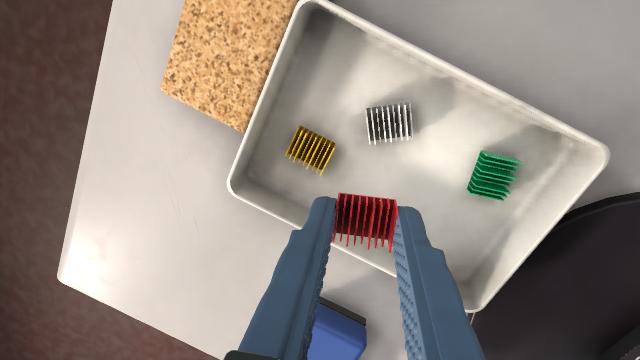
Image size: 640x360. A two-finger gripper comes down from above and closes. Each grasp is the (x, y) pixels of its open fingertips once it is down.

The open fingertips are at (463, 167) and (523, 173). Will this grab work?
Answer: Yes

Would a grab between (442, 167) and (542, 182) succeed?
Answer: No

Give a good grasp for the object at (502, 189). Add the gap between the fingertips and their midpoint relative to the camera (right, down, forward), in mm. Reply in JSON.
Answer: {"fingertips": [[479, 203], [505, 143]], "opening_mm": 44, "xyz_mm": [113, -4, 221]}

